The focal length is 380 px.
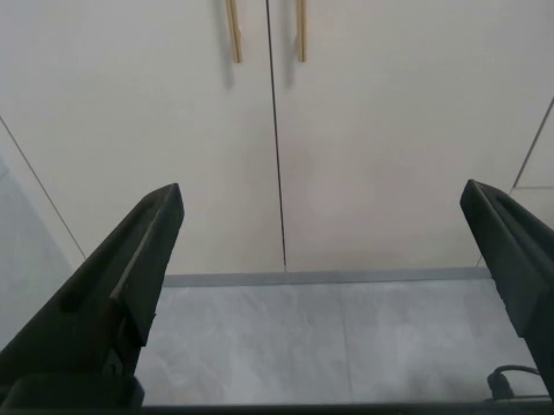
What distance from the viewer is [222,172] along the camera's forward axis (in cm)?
56.2

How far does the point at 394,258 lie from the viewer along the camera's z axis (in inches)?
27.50

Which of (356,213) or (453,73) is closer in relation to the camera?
(453,73)

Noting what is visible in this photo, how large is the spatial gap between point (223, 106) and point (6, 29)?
25.2 centimetres

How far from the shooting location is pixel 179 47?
0.45 meters

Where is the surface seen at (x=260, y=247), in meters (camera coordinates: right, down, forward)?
(-0.029, 0.072, 0.682)

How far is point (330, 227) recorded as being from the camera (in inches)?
24.73

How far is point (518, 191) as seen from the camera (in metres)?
0.56

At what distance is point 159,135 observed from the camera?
52.5cm

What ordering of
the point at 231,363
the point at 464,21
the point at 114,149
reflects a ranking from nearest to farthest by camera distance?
the point at 464,21, the point at 114,149, the point at 231,363

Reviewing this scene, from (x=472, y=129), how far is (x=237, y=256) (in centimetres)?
44.8

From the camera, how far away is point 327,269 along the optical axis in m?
0.74

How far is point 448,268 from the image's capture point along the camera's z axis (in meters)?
0.72

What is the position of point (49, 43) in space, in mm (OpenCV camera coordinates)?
(-265, -192, 452)

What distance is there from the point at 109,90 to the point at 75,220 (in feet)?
0.91

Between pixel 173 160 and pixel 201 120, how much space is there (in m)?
0.08

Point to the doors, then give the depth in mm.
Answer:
(391, 127), 497 mm

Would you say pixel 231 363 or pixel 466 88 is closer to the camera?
pixel 466 88
